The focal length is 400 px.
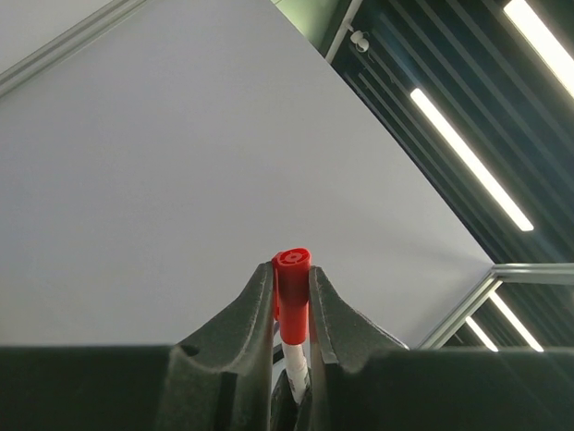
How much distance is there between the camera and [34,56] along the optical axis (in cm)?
83.1

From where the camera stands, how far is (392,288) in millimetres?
901

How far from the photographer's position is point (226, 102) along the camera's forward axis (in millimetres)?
897

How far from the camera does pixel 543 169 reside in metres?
2.138

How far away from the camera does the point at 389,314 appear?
0.894m

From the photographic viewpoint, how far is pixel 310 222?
0.895 metres

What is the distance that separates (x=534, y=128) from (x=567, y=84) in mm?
385

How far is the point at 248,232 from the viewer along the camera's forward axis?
878 mm

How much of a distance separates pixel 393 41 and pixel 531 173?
1.136m

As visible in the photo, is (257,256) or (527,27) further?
(527,27)

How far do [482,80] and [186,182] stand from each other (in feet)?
5.986

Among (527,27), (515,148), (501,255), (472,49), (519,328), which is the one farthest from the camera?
(519,328)

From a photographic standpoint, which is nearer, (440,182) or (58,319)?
(58,319)

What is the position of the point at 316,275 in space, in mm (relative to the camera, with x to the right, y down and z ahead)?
(10, 19, 129)

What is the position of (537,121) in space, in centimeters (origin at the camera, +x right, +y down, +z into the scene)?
(127.5, -47.7, 197.2)

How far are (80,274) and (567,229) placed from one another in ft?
8.251

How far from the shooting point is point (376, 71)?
9.032 feet

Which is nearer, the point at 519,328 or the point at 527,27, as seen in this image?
the point at 527,27

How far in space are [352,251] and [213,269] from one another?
0.313 meters

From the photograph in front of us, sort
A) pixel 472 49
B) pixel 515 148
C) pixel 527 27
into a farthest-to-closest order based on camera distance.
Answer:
pixel 515 148 > pixel 472 49 > pixel 527 27

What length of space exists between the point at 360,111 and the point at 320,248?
0.334 meters

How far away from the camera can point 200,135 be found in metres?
0.886

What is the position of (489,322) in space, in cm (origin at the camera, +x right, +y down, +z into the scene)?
(172.2, 90.7, 328.6)
